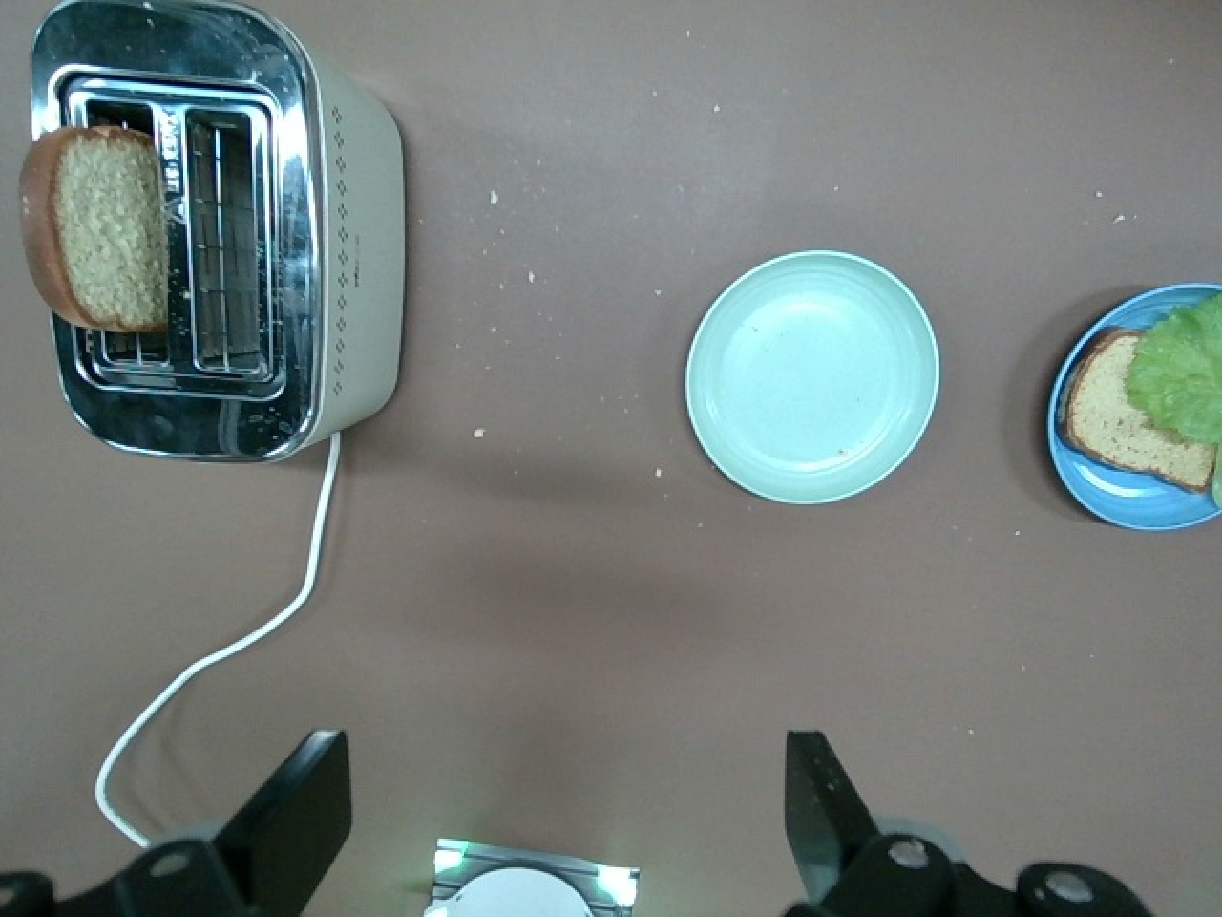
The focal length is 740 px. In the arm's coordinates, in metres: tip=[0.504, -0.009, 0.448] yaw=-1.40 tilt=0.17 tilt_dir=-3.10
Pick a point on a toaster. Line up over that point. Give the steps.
Toaster: at (273, 354)
Spot straight below the gripper: (615, 403)
Gap right in the picture: about -0.188 m
Gap up in the picture: about 0.062 m
Picture right, in the arm's axes = (cos(yaw), sin(yaw)) = (cos(-1.40), sin(-1.40)) = (0.170, -0.985)
Picture up, in the arm's axes = (-sin(yaw), cos(yaw)) = (0.985, 0.170)
Move = gap right * picture right + gap up * picture up = -0.188 * (0.170, -0.985) + 0.062 * (0.985, 0.170) = (0.029, 0.196) m
New position = tip + move = (0.504, -0.009) + (0.029, 0.196) = (0.533, 0.187) m
Distance to move = sqrt(0.029^2 + 0.196^2) = 0.198 m
Lined up before the move (within 0.02 m)? 0.198 >= 0.02, so no
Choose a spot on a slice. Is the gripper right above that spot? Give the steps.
Slice: at (96, 234)
Spot straight below the gripper: (615, 403)
Gap right in the picture: about -0.261 m
Gap up in the picture: about 0.127 m
Picture right, in the arm's axes = (cos(yaw), sin(yaw)) = (cos(-1.40), sin(-1.40)) = (0.170, -0.985)
Picture up, in the arm's axes = (-sin(yaw), cos(yaw)) = (0.985, 0.170)
Move = gap right * picture right + gap up * picture up = -0.261 * (0.170, -0.985) + 0.127 * (0.985, 0.170) = (0.081, 0.279) m
New position = tip + move = (0.504, -0.009) + (0.081, 0.279) = (0.585, 0.270) m
Distance to move = sqrt(0.081^2 + 0.279^2) = 0.291 m
Lined up (within 0.02 m)? 0.291 >= 0.02, so no
